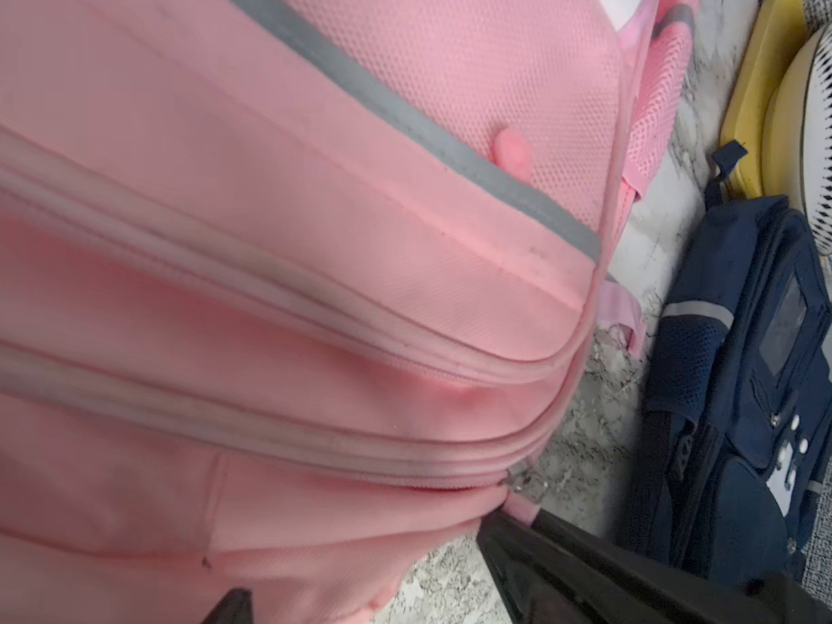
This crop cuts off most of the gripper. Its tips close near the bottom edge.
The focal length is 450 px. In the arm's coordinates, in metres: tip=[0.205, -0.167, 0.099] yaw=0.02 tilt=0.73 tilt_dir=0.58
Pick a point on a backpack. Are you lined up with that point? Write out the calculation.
Backpack: at (172, 223)
Where the gripper would land if lowered straight down: (296, 534)
Offset right in the image: about -0.030 m
Offset up in the image: about 0.074 m
Image right, in the arm's axes = (cos(yaw), sin(yaw)) = (cos(0.02), sin(0.02)) = (1.000, 0.020)
Image up, in the arm's axes = (-sin(yaw), cos(yaw)) = (-0.020, 1.000)
Move = offset right * image right + offset up * image up = -0.030 * (1.000, 0.020) + 0.074 * (-0.020, 1.000) = (-0.031, 0.073) m
Target = tip + move = (0.205, -0.167) + (-0.031, 0.073) = (0.174, -0.094) m
Distance to move = sqrt((-0.031)^2 + 0.073^2) = 0.079 m
Lined up (within 0.02 m)? 0.079 >= 0.02, so no
